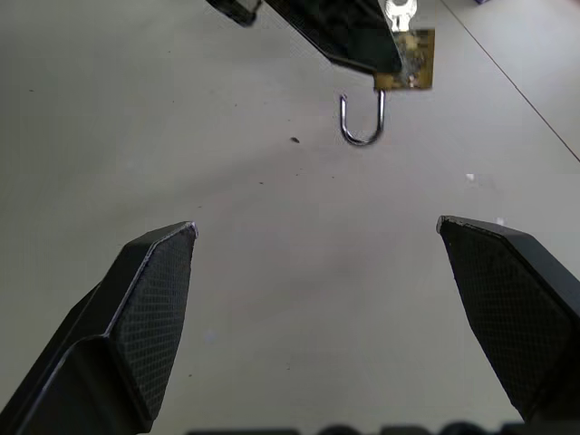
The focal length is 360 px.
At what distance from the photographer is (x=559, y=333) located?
61 millimetres

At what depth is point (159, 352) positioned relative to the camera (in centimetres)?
7.2

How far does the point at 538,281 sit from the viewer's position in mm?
65

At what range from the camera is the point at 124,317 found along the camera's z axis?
6.1 centimetres

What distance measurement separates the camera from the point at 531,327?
0.066 meters

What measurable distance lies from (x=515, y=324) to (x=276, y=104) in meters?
0.186

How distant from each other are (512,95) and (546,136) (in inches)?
1.59

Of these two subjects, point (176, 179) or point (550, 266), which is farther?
point (176, 179)

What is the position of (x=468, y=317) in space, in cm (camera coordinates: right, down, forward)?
(4.6, 2.5, 9.0)

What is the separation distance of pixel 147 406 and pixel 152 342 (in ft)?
0.037

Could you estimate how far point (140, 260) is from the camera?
7.1 centimetres

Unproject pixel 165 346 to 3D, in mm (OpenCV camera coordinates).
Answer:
(-25, 28, 76)

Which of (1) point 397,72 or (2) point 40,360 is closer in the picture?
(2) point 40,360

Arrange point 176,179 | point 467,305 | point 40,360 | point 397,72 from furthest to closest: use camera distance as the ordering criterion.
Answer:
1. point 176,179
2. point 397,72
3. point 467,305
4. point 40,360

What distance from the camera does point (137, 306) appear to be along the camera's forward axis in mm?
65

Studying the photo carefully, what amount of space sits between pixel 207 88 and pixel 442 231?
6.85 inches

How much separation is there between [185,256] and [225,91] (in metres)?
0.159

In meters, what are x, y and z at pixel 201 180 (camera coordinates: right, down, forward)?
(-0.046, -0.020, 0.195)

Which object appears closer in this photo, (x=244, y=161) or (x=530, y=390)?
(x=530, y=390)

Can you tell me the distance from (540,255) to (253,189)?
0.145m

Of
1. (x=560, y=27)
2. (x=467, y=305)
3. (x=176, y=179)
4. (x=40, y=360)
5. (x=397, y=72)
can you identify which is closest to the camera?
(x=40, y=360)

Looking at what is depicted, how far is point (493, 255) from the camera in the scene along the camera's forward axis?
78 millimetres

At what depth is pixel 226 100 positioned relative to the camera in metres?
0.221
